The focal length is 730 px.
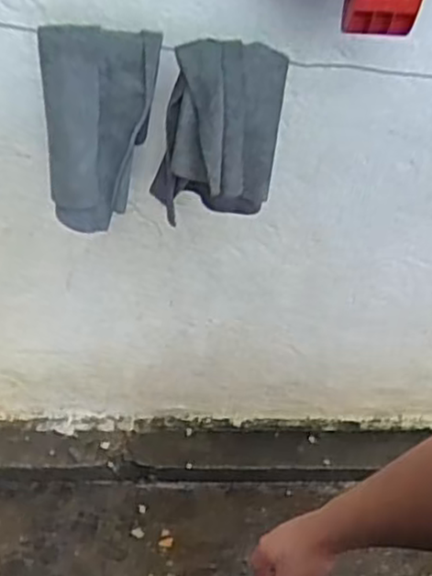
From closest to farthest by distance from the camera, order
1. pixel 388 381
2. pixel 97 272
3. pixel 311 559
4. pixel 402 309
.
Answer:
pixel 311 559 → pixel 97 272 → pixel 402 309 → pixel 388 381

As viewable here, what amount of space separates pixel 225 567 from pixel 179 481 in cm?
19.6

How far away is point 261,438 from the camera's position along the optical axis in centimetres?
151.4

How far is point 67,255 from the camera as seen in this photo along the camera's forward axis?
115.8 centimetres

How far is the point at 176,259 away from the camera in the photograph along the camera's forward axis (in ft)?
3.89

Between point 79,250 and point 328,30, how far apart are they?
1.589 feet

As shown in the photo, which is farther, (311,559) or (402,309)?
(402,309)

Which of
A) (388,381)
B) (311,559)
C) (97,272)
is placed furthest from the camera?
(388,381)

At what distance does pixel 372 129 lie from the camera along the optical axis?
1.04 meters

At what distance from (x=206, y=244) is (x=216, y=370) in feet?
1.10

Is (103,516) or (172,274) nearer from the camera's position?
(172,274)

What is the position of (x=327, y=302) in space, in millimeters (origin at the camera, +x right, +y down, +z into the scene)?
(195, 27, 1291)

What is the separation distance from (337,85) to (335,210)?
22.8cm

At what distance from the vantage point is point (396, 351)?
138.6 cm

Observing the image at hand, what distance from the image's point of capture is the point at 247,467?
147.9cm

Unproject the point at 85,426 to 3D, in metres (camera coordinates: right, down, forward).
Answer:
(-0.270, 0.286, 1.477)

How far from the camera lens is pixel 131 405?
1475 mm

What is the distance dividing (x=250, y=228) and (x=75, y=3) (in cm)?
42.8

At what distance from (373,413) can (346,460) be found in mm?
121

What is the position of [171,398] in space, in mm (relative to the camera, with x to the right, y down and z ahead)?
(-92, 226, 1470)

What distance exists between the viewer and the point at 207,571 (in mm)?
1382

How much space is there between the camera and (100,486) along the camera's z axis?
1.46m
